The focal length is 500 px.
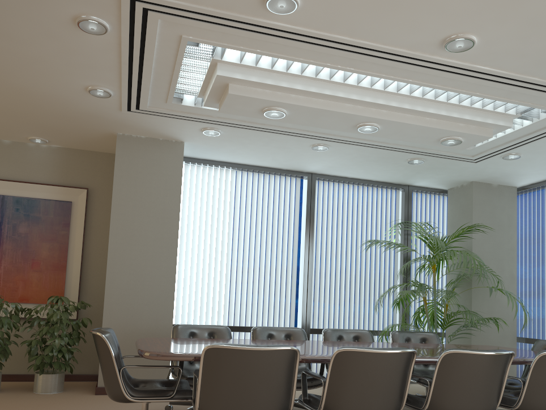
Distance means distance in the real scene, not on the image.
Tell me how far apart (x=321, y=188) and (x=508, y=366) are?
4.25 metres

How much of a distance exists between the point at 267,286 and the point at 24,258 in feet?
10.5

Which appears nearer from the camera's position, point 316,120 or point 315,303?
point 316,120

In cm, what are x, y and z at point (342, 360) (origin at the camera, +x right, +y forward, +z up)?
(47, 328, -104)

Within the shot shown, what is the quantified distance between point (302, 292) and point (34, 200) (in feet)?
12.4

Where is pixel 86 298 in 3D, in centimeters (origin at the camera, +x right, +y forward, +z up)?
(-244, 648, -122)

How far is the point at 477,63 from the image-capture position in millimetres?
3983

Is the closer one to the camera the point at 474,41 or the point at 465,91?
the point at 474,41

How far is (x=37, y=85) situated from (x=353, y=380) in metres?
3.89

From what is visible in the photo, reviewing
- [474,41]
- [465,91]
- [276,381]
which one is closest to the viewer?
[276,381]

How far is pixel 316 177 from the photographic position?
24.4 feet

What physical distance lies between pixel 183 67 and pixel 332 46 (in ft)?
4.38

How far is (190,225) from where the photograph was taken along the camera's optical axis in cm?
688

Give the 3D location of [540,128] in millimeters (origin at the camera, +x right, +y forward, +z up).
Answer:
(2763, 5245, 783)

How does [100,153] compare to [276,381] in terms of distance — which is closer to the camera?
[276,381]

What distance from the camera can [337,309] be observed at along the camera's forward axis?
287 inches

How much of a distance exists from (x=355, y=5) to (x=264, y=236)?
424 cm

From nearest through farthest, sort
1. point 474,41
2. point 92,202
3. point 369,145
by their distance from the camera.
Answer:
1. point 474,41
2. point 369,145
3. point 92,202

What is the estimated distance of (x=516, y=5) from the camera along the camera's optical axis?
3252 millimetres

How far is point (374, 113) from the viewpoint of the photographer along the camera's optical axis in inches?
185

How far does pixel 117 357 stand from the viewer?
11.9ft

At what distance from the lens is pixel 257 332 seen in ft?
17.6

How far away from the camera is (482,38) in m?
3.64
